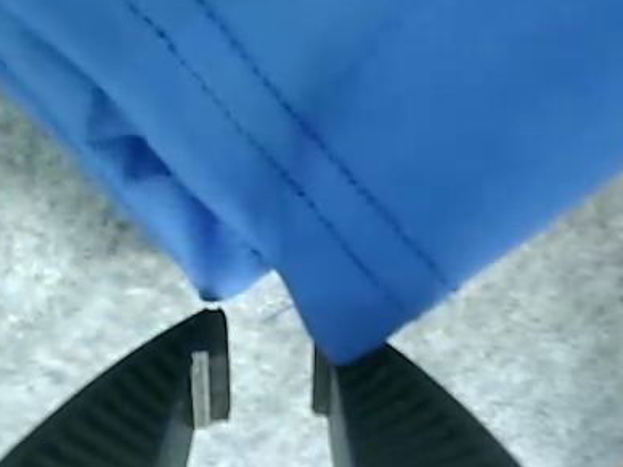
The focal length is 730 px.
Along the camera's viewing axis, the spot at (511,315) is 0.163 m out.
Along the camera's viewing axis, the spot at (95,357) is 0.138 m out.
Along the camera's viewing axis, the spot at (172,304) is 0.137 m out.
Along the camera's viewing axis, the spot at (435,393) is 0.110 m out.
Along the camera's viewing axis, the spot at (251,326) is 0.146 m out.
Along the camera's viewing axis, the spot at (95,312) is 0.131 m out.
